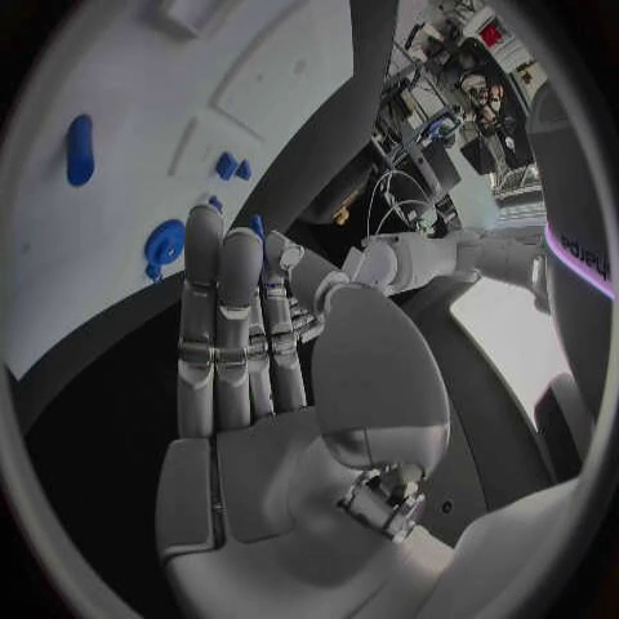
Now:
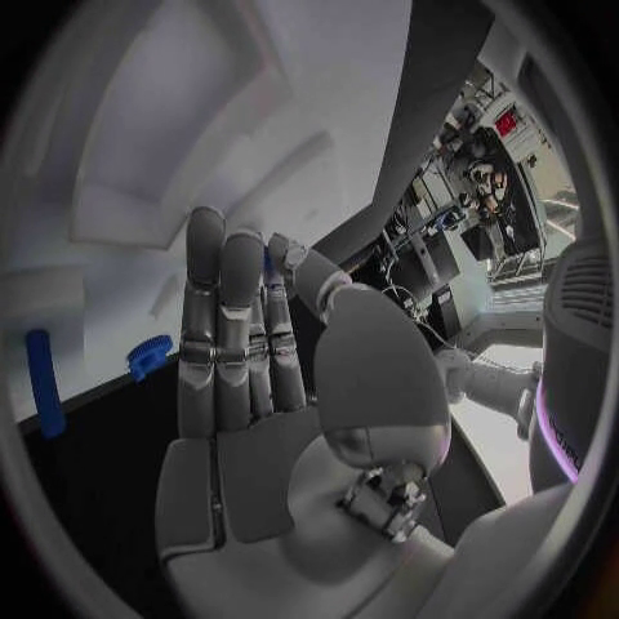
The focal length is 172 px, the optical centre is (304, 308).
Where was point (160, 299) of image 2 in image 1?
[178, 150]
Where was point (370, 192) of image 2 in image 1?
[349, 64]
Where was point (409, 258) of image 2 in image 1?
[407, 168]
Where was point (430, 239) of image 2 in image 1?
[427, 150]
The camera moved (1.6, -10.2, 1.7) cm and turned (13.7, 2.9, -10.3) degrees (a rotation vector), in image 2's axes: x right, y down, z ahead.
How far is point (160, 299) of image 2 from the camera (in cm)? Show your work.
Match in image 1: (178, 150)
Lens distortion: too large to triangulate
Estimated depth ≈ 11.1 cm
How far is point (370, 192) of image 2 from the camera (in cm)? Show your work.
Match in image 1: (349, 64)
Lens distortion: too large to triangulate
Estimated depth ≈ 18.6 cm
